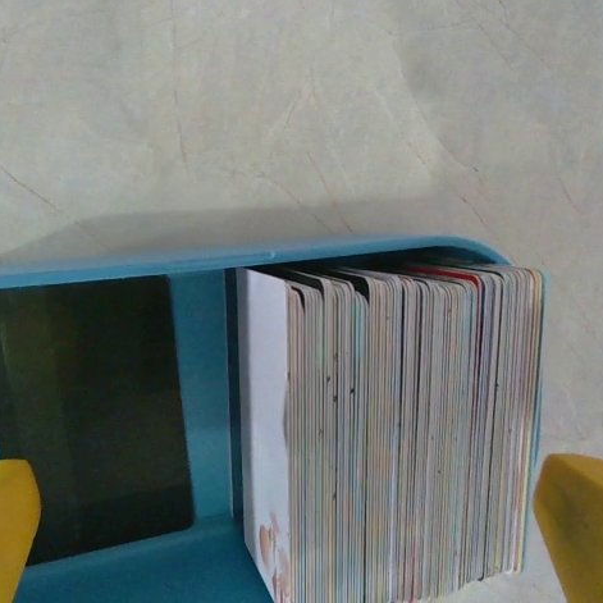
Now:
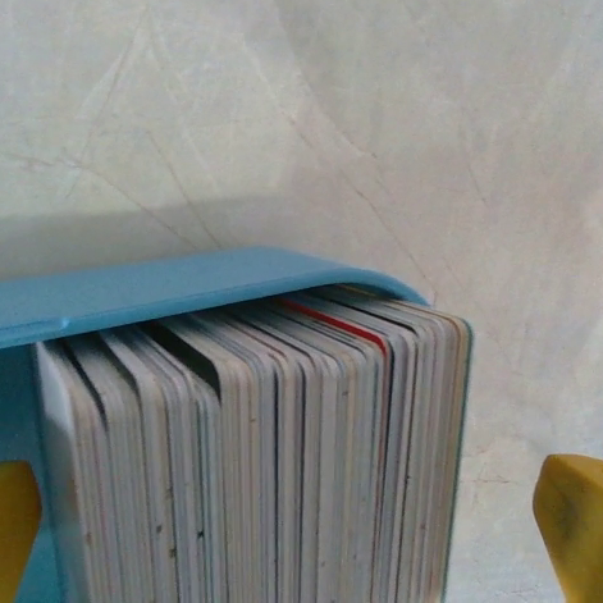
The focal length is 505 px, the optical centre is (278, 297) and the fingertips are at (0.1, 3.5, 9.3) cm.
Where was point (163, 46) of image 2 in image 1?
[320, 95]
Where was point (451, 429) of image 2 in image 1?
[531, 356]
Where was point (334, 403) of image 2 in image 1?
[442, 316]
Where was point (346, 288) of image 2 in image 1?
[452, 258]
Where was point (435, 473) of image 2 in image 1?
[519, 387]
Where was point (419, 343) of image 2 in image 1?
[504, 283]
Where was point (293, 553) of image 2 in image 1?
[411, 422]
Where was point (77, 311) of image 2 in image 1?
[276, 252]
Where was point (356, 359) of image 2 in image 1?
[457, 288]
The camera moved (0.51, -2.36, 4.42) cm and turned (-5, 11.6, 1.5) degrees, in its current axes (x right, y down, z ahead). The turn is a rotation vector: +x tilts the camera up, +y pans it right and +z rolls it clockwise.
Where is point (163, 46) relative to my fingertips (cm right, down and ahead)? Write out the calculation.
Same point in image 1: (320, 95)
Lens distortion: small
Without the rotation = (320, 95) rotated by (5, -11.6, -1.5) degrees = (211, 41)
Disparity in x = 211 - 163 = 48 px
Pixels from centre = 211 - 278 = -67 px
Depth = (focal length * move right - pixels from centre * move ahead) / disparity = (505 * 0.51 - (-67) * 4.42) / 48 = (257.55 - (-296.14)) / 48 = 553.69 / 48 = 11.5 cm
Right of the camera = (x - centre x) * depth / focal length = (163 - 278) * 11.5 / 505 = -2.6 cm
Down from the camera = (y - centre y) * depth / focal length = (46 - 297) * 11.5 / 505 = -5.7 cm
Offset = (right, down, depth) - fingertips = (-2.6, -5.7, 11.5) - (0.1, 3.5, 9.3) = (-2.7, -9.2, 2.2) cm
Between the fingers? no
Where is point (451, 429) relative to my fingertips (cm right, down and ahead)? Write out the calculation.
Same point in image 1: (531, 356)
Lens distortion: small
Without the rotation = (531, 356) rotated by (5, -11.6, -1.5) degrees = (413, 304)
Disparity in y = 304 - 429 = -125 px
Pixels from centre = 304 - 297 = 7 px
Depth = (focal length * move down - pixels from centre * move ahead) / disparity = (505 * (-2.36) - 7 * 4.42) / (-125) = (-1191.8 - 30.94) / (-125) = -1222.74 / (-125) = 9.8 cm
Right of the camera = (x - centre x) * depth / focal length = (451 - 278) * 9.8 / 505 = 3.4 cm
Down from the camera = (y - centre y) * depth / focal length = (429 - 297) * 9.8 / 505 = 2.6 cm
Offset = (right, down, depth) - fingertips = (3.4, 2.6, 9.8) - (0.1, 3.5, 9.3) = (3.3, -0.9, 0.5) cm
Between the fingers? maybe
